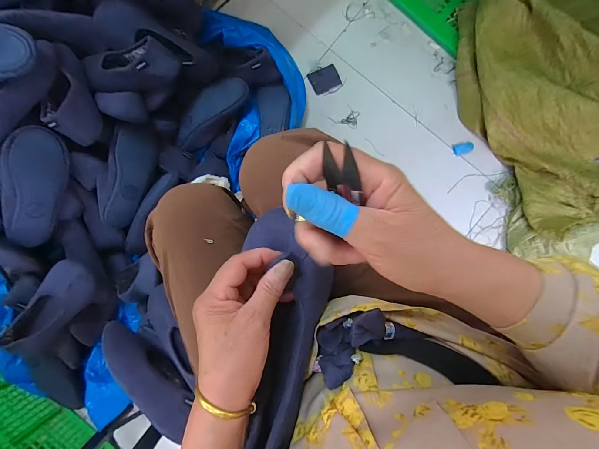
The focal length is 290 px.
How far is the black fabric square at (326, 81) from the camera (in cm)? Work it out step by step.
Edges: (311, 86), (338, 74)
Physical size ≈ 8.0 cm
Size in the image = sqrt((338 - 311)^2 + (86 - 74)^2) = 30 px
Distance = focal length * physical size / size in the image = 290 * 8.0 / 30 = 77.3 cm
